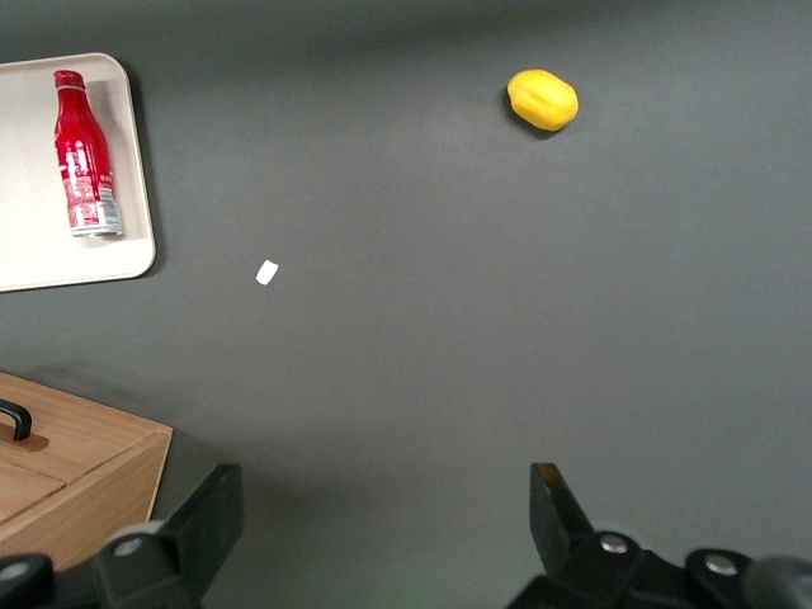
1. After img = np.fliplr(img), which side of the lemon is the bottle @ (84, 155) on, right or left?
[A] right [B] left
[A]
2. Would shifting the bottle @ (84, 155) to the right, in the camera's view, reduce its clearance from the lemon?
[A] yes [B] no
[A]
3. Is the tray @ (38, 248) most distant from the left or right edge of the photo?
[A] right [B] left
[A]
4. Hit the tray @ (38, 248) from its left side, as seen in the image: would it move toward the picture's middle?
[A] yes [B] no
[A]
